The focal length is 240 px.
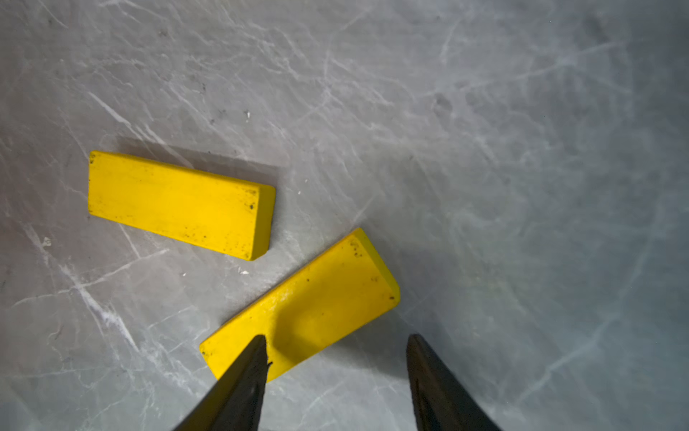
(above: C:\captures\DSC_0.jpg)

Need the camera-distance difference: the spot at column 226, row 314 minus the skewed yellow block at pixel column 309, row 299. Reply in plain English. Roughly 1.1 inches farther from the camera.
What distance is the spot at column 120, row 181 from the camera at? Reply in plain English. Looks like 4.4 inches.
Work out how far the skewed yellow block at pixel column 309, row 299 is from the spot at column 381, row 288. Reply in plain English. Estimated: 1.1 inches.
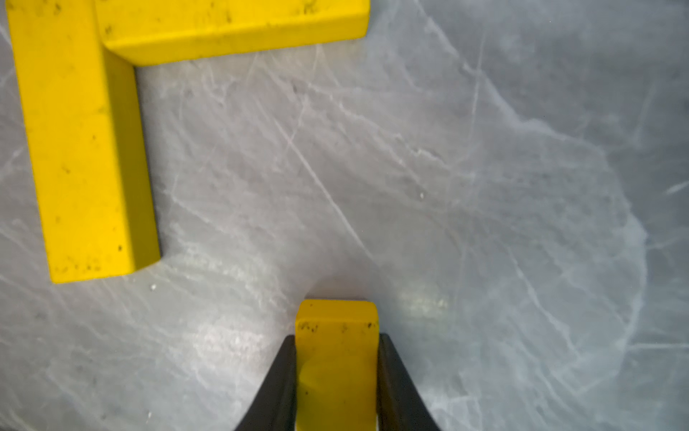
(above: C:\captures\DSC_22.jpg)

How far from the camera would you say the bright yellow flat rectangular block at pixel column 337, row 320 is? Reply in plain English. Around 3.3 inches.
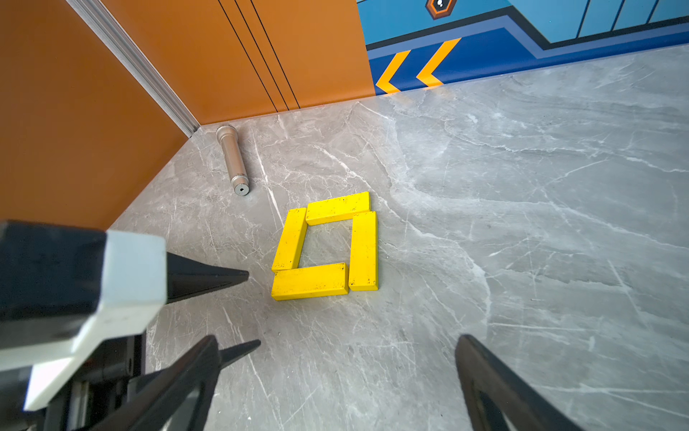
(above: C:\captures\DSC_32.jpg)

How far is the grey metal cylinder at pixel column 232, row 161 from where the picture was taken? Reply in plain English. I'd say 18.7 inches.
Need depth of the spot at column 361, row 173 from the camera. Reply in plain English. Roughly 14.7 inches.
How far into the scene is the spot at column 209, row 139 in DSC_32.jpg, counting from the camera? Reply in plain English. Looks like 25.4 inches.
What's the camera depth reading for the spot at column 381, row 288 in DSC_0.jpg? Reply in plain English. Somewhere near 3.6 inches.
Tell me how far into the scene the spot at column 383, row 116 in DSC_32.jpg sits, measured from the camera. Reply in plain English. Approximately 17.4 inches.
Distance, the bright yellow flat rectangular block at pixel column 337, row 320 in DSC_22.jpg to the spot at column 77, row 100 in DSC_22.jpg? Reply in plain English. The distance is about 4.4 inches.
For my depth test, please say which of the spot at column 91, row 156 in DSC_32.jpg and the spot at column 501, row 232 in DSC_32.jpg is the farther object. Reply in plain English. My answer is the spot at column 91, row 156 in DSC_32.jpg.
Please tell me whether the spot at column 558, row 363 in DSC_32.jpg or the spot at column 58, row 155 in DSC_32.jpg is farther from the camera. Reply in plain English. The spot at column 58, row 155 in DSC_32.jpg.
